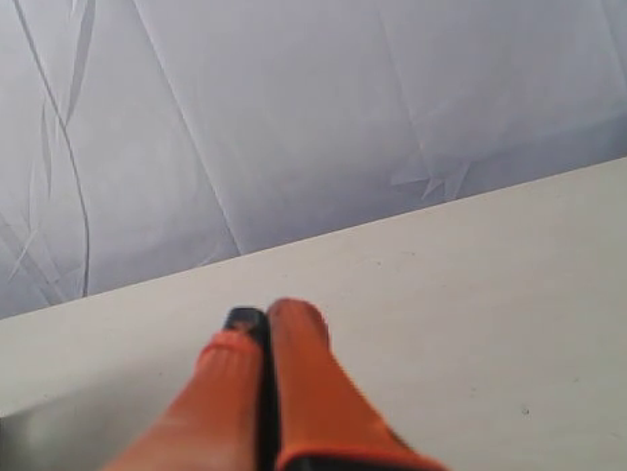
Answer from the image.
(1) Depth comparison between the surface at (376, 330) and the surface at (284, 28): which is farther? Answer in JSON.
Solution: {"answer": "surface at (284, 28)"}
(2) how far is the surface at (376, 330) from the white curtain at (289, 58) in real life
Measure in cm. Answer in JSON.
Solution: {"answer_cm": 34.0}
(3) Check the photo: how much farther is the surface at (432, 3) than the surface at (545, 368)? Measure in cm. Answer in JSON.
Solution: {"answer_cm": 24.3}
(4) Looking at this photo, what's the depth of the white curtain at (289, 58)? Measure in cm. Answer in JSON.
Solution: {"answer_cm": 73.5}
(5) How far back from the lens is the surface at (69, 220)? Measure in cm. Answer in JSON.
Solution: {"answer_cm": 84.2}
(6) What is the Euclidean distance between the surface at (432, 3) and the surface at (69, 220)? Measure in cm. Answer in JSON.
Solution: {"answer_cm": 51.7}
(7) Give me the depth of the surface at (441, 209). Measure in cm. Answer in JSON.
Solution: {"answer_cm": 70.8}
